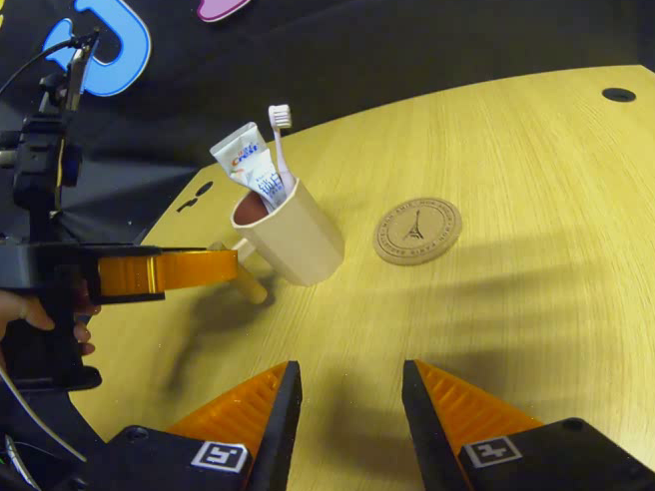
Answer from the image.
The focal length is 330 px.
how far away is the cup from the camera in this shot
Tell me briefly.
I'd say 280 mm.
